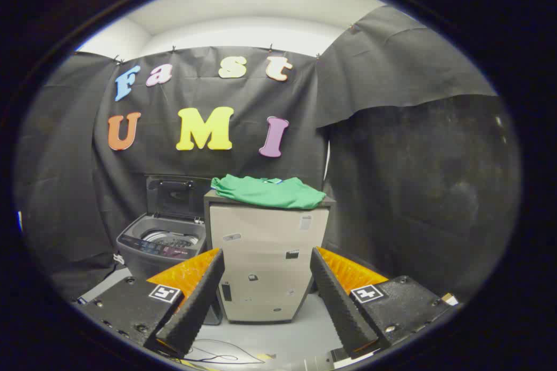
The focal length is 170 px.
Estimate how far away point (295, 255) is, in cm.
49.2
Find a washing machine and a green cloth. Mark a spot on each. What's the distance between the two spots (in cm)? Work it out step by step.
Washing machine: at (162, 239), depth ~ 66.1 cm
Green cloth: at (271, 193), depth ~ 54.1 cm
Offset in the image plane ~ 55.7 cm
Depth offset = 66.1 - 54.1 = 12.0 cm
Total distance = sqrt(offset in the image plane**2 + depth offset**2) = sqrt(55.7**2 + 12.0**2) = 57.0 cm
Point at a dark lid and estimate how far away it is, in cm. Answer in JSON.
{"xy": [176, 193], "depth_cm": 71.5}
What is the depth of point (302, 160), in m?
1.117
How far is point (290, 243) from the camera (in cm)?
48.0
